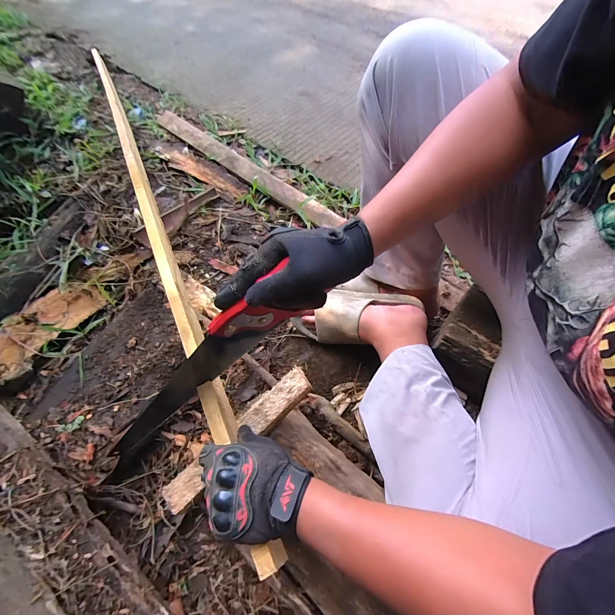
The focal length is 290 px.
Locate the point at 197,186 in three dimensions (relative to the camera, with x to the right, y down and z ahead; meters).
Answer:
(-0.344, -0.378, 0.918)

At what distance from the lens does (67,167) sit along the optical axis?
0.96m

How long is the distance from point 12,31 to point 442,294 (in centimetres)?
238.9

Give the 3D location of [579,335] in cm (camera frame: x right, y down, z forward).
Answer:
(24.8, 2.6, 26.7)

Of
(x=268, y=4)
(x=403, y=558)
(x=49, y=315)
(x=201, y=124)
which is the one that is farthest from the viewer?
(x=268, y=4)

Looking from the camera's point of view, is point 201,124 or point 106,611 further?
point 201,124

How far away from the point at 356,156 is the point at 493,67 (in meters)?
0.64

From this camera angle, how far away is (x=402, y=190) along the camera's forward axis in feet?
1.07

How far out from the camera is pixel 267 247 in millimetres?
325

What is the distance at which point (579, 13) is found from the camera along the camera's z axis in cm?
22.5

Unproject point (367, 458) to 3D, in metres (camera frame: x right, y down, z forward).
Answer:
(0.116, 0.292, 0.568)

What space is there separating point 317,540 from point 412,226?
0.35m

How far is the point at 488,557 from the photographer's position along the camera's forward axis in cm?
25.0

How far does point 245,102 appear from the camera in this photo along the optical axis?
112.7 centimetres

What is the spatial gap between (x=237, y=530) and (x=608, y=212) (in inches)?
17.52

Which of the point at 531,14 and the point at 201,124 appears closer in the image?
the point at 201,124

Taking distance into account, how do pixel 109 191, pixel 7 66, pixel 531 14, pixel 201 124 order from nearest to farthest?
pixel 109 191
pixel 201 124
pixel 7 66
pixel 531 14

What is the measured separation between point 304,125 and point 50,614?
1.29 m

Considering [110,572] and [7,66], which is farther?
[7,66]

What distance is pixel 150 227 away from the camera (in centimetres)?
63.3

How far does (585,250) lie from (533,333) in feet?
0.54

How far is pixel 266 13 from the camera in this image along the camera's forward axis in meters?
1.56

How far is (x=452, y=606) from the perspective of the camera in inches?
9.07
